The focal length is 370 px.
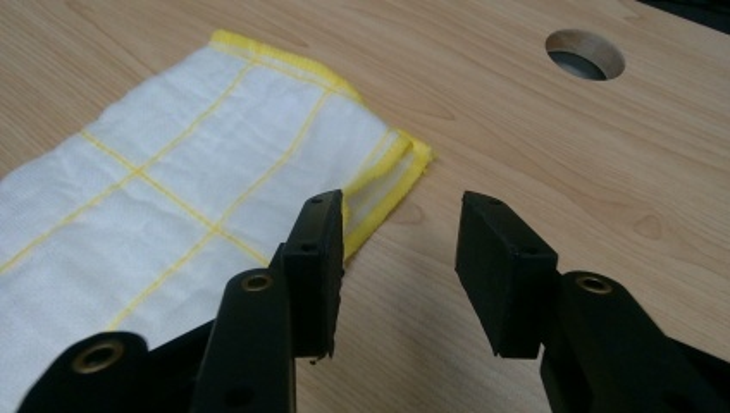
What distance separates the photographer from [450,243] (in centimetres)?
16.2

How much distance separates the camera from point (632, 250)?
0.543ft

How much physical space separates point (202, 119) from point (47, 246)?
0.259 ft

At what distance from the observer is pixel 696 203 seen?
180 millimetres

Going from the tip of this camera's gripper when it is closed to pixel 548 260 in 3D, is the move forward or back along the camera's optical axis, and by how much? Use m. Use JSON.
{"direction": "back", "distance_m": 0.039}

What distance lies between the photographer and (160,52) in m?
0.212

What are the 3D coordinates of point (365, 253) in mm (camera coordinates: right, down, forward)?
(1, 19, 157)

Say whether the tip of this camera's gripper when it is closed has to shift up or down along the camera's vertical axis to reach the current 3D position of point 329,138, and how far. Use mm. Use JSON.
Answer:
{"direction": "up", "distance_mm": 39}

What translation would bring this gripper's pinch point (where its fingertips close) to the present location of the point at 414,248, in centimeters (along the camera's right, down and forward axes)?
(1.3, 0.9, 4.7)

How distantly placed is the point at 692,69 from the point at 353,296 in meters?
0.257

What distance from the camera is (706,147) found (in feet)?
0.655

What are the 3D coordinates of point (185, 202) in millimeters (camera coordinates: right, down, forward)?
(-74, -2, 154)

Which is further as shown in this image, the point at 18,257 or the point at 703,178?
the point at 703,178

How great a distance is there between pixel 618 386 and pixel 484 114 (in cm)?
17.3

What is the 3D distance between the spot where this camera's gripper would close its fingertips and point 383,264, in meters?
0.045

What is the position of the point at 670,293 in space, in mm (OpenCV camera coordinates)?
(129, 36, 156)

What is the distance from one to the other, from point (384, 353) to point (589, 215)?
11.5cm

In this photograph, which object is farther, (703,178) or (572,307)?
(703,178)

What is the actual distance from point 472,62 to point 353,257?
14.4cm

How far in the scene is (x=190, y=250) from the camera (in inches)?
5.74

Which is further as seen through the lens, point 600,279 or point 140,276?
point 140,276

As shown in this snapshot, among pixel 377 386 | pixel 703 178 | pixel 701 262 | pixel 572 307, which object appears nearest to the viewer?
pixel 572 307

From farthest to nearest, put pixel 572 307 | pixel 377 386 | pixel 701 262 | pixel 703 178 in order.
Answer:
pixel 703 178, pixel 701 262, pixel 377 386, pixel 572 307

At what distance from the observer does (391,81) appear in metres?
0.210

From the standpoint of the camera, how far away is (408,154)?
0.172 m

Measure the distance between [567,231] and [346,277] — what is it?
10.2 cm

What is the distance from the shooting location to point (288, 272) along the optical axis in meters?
0.076
